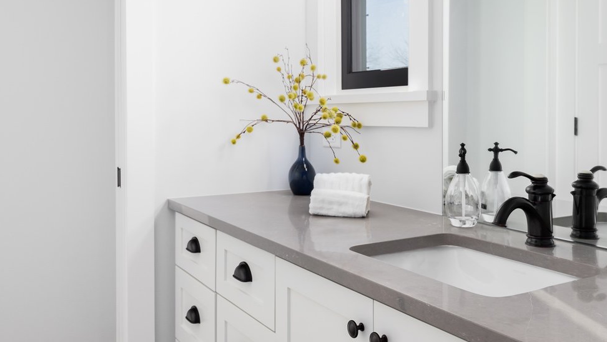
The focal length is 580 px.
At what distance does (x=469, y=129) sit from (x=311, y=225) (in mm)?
517

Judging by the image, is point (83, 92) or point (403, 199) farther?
point (83, 92)

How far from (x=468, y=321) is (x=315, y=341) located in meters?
0.47

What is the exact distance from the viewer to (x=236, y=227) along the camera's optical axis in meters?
1.52

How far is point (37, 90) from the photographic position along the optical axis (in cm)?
247

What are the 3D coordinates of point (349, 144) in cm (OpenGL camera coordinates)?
(17, 10, -214)

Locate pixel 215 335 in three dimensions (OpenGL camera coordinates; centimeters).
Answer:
(-26, -48, -171)

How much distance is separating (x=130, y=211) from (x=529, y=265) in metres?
1.32

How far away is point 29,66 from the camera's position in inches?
96.2

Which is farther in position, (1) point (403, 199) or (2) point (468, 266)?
(1) point (403, 199)

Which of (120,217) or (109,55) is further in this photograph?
(109,55)

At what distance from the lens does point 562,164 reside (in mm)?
1320

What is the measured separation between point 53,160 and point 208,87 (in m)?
0.86

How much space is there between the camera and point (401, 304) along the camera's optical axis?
0.91 m

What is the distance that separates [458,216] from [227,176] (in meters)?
0.96

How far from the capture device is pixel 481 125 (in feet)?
5.10

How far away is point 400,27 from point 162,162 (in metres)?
0.95

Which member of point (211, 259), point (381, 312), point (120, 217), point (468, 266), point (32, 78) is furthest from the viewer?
point (32, 78)

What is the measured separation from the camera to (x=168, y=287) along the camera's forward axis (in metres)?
2.08

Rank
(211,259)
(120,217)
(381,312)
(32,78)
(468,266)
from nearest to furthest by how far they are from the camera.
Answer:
(381,312) < (468,266) < (211,259) < (120,217) < (32,78)

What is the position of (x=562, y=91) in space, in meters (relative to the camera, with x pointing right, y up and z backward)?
(0.61, 0.19, -1.32)

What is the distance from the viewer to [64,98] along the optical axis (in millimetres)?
2518

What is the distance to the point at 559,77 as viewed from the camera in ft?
4.34
